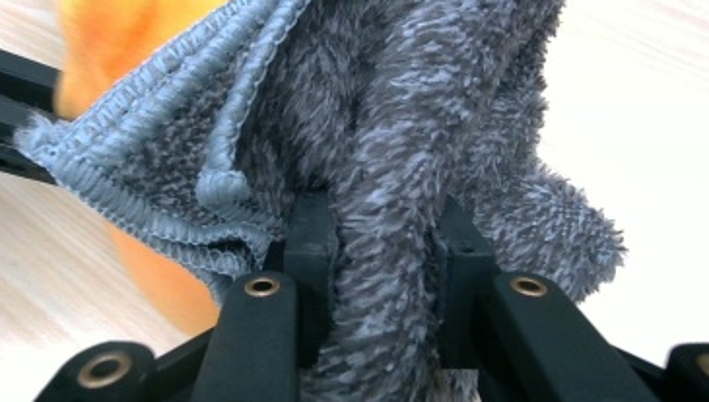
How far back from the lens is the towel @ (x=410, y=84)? Approx. 0.091 m.
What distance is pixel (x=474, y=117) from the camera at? Approx. 0.095 m.
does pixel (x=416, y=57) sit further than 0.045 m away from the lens Yes.
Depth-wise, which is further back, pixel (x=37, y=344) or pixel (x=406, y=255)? Pixel (x=37, y=344).
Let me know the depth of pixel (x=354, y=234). Approx. 0.083 m.
